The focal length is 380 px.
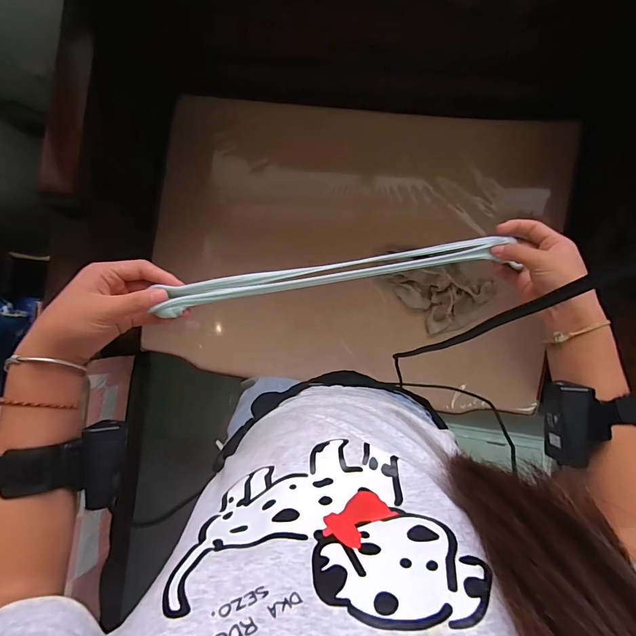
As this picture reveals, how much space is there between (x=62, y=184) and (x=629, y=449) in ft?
2.734

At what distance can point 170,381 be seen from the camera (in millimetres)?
1172

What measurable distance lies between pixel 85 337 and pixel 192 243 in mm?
717

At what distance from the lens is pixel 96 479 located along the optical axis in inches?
12.96

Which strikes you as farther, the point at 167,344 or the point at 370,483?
the point at 167,344

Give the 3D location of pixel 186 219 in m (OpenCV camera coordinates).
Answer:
(-0.334, -0.250, 0.969)

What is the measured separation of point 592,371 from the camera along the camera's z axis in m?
0.352

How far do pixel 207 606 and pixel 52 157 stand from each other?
2.424 feet

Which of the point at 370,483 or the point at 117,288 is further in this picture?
the point at 117,288

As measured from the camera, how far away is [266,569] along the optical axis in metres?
0.193

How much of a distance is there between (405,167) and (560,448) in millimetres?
654

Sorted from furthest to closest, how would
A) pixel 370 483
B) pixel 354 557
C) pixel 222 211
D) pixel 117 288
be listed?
pixel 222 211 > pixel 117 288 > pixel 370 483 > pixel 354 557

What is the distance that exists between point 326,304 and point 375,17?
1.698 ft

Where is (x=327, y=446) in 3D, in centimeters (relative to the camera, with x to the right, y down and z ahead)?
(0.8, 10.1, 30.2)

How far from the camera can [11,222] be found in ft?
4.337

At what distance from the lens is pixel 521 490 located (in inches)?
8.79

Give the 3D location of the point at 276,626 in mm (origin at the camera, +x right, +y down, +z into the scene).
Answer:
(-18, 134, 166)

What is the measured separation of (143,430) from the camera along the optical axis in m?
1.126

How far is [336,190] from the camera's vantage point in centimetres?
89.0

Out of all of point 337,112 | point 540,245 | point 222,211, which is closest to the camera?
point 540,245

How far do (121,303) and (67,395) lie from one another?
0.299 feet

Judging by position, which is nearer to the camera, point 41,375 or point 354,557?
point 354,557

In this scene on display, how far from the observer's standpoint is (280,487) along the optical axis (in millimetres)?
265
